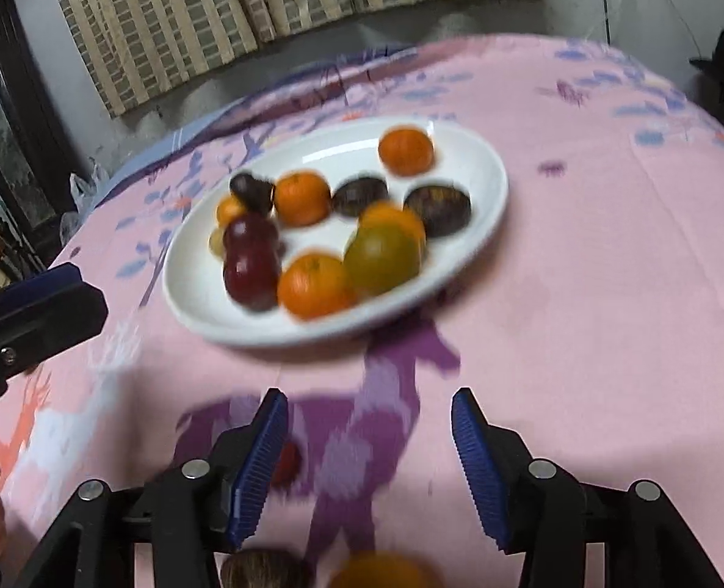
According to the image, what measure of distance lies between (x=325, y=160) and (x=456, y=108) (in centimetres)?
16.8

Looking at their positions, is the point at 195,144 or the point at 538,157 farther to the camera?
the point at 195,144

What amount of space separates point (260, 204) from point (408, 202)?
0.107 m

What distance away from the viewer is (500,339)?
176mm

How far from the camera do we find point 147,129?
1.160 meters

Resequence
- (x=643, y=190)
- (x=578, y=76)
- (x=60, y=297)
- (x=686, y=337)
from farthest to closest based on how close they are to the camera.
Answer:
(x=578, y=76)
(x=643, y=190)
(x=686, y=337)
(x=60, y=297)

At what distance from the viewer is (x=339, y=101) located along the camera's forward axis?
1.692 ft

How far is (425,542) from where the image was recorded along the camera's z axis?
0.124 m

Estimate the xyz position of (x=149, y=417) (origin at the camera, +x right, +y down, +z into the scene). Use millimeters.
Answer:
(-139, 79, 208)

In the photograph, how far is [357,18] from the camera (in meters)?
0.845

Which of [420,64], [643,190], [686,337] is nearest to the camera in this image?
[686,337]

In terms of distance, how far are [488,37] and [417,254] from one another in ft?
1.675

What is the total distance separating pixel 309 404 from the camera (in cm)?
18.4

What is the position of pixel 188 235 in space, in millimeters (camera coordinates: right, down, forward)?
(-146, -49, 291)

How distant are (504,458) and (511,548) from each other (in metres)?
0.023

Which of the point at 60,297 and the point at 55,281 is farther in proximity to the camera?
the point at 55,281

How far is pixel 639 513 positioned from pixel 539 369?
109 mm

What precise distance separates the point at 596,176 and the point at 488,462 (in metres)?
0.247

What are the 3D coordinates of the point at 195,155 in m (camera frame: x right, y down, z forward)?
(-0.252, -0.210, 0.502)

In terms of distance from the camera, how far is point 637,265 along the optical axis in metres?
0.172

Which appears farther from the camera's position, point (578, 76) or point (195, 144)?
point (195, 144)

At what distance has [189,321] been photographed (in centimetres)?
20.1

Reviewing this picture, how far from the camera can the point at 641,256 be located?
175mm
